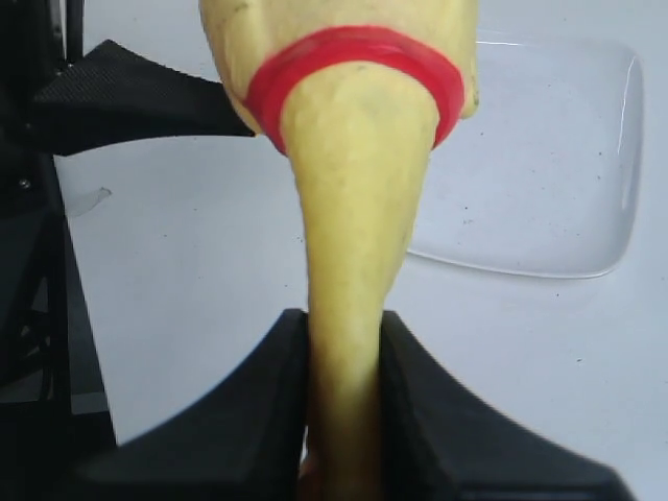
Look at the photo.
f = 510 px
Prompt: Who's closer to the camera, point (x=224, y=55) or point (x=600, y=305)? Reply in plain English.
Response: Pretty sure it's point (x=224, y=55).

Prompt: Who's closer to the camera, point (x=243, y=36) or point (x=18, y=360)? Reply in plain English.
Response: Pretty sure it's point (x=243, y=36).

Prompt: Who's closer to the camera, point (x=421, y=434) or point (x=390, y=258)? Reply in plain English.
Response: Pretty sure it's point (x=421, y=434).

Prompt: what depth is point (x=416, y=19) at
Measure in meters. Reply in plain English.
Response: Looks like 0.111 m.

